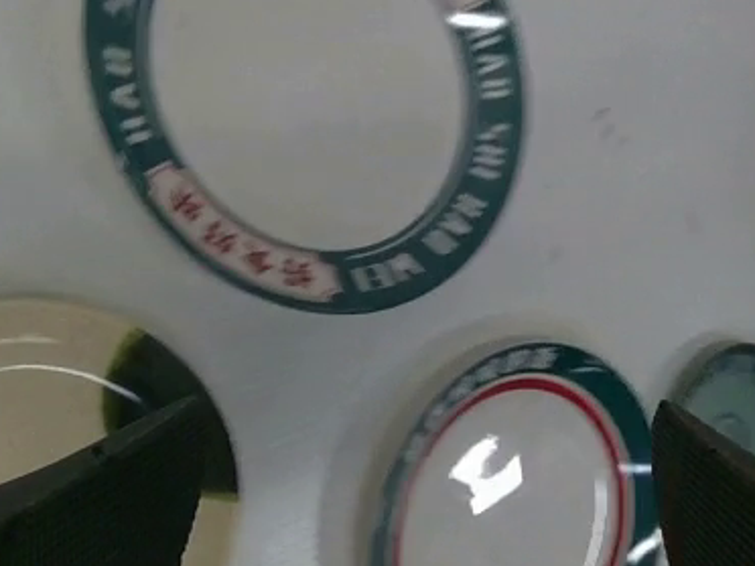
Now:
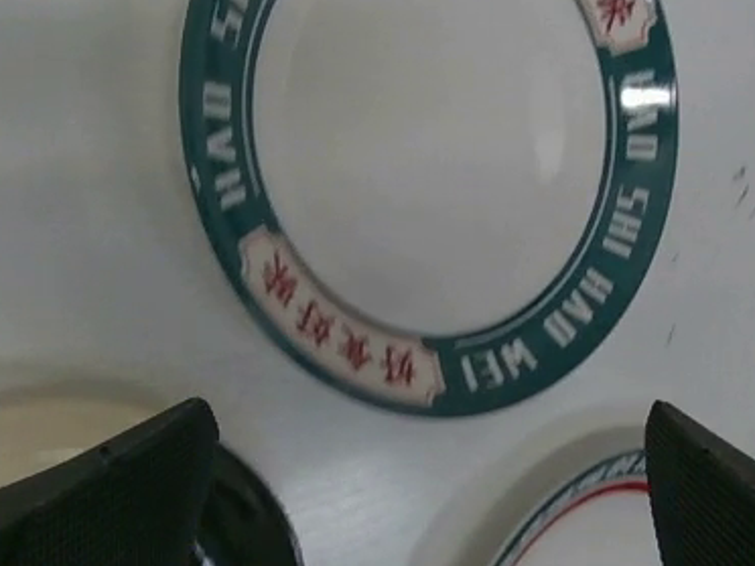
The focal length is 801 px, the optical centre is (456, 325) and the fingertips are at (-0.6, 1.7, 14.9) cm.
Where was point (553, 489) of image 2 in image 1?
[451, 377]
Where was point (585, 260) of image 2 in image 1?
[456, 186]
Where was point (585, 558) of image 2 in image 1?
[496, 448]
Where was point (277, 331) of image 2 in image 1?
[184, 239]
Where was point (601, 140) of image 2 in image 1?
[457, 85]
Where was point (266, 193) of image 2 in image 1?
[169, 136]
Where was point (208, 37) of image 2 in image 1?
[102, 12]
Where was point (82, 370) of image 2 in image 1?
[26, 279]
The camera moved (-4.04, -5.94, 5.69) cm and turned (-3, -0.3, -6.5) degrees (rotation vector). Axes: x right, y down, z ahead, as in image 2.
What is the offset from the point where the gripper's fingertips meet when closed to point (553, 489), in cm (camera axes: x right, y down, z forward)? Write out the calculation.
In image 1: (451, 377)
Lens distortion: small
Without the rotation = (451, 377) rotated by (3, 0.3, 6.5) degrees = (452, 334)
Shift in y = 334 - 489 = -155 px
Pixels from centre = 334 - 325 = 9 px
Depth = (focal length * move down - pixels from centre * move ahead) / shift = (801 * (-5.94) - 9 * 5.69) / (-155) = (-4757.94 - 51.21) / (-155) = -4809.15 / (-155) = 31.0 cm
Right of the camera = (x - centre x) * depth / focal length = (553 - 456) * 31.0 / 801 = 3.8 cm
Down from the camera = (y - centre y) * depth / focal length = (489 - 325) * 31.0 / 801 = 6.3 cm
Offset = (right, down, depth) - fingertips = (3.8, 6.3, 31.0) - (-0.6, 1.7, 14.9) = (4.4, 4.6, 16.1) cm
Would closing now pinch that exact spot? no
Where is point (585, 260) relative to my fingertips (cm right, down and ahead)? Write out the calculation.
In image 1: (456, 186)
Lens distortion: small
Without the rotation = (456, 186) rotated by (3, 0.3, 6.5) degrees = (479, 144)
Shift in y = 144 - 260 = -116 px
Pixels from centre = 144 - 325 = -181 px
Depth = (focal length * move down - pixels from centre * move ahead) / shift = (801 * (-5.94) - (-181) * 5.69) / (-116) = (-4757.94 - (-1029.89)) / (-116) = -3728.05 / (-116) = 32.1 cm
Right of the camera = (x - centre x) * depth / focal length = (585 - 456) * 32.1 / 801 = 5.2 cm
Down from the camera = (y - centre y) * depth / focal length = (260 - 325) * 32.1 / 801 = -2.6 cm
Offset = (right, down, depth) - fingertips = (5.2, -2.6, 32.1) - (-0.6, 1.7, 14.9) = (5.8, -4.3, 17.2) cm
Would closing now pinch that exact spot? no
